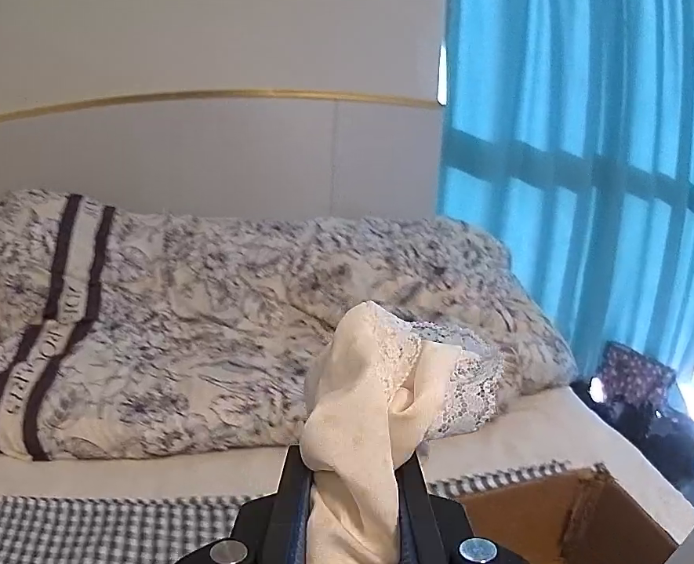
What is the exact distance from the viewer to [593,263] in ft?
5.94

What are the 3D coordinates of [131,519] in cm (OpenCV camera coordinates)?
(-28.4, 30.2, 53.0)

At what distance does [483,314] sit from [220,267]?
1.809 ft

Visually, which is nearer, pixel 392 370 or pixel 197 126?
pixel 392 370

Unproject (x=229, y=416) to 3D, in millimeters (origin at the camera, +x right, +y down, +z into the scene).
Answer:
(-176, 197, 687)

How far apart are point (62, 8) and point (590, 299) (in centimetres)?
223.6

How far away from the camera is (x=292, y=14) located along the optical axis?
127.9cm

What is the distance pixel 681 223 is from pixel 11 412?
2.39m

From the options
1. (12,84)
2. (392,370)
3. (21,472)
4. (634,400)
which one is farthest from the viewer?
(634,400)

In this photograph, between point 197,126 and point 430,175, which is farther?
point 430,175

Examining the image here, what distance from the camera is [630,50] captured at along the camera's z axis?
152.1 cm

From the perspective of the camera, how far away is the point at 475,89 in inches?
59.00

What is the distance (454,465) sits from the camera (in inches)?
26.28

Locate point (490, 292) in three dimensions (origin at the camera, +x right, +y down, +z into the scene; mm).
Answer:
(291, 17, 956)

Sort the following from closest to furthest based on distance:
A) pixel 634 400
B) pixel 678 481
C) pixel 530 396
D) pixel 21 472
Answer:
pixel 21 472 → pixel 530 396 → pixel 678 481 → pixel 634 400

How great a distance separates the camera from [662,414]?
66.95 inches

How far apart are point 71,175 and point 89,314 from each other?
612 mm

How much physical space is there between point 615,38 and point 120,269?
1.87 metres

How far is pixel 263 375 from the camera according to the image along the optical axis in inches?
30.03

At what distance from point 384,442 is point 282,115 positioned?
1.37m

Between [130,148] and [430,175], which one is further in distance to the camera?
[430,175]

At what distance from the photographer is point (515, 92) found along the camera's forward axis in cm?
151.5

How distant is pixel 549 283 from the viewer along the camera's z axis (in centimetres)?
174.0
